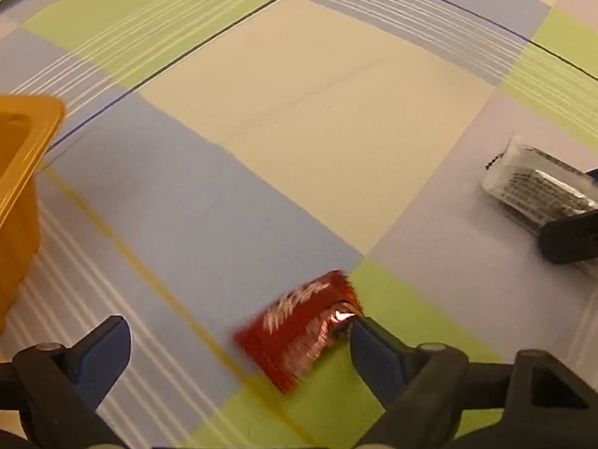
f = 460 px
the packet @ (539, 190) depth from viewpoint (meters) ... 0.173
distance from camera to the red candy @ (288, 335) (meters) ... 0.159
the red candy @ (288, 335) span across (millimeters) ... 25
